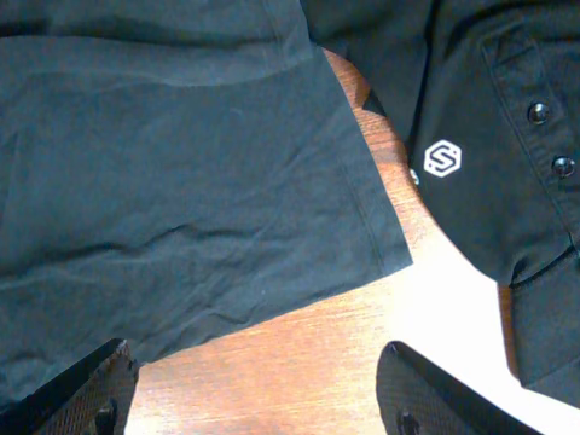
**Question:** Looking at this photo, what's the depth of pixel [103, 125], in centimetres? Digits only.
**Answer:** 31.2

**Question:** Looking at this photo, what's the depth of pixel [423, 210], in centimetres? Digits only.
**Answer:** 29.4

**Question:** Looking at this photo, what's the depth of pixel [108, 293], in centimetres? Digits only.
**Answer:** 33.7

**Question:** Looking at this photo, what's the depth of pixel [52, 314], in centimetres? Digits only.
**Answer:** 34.7

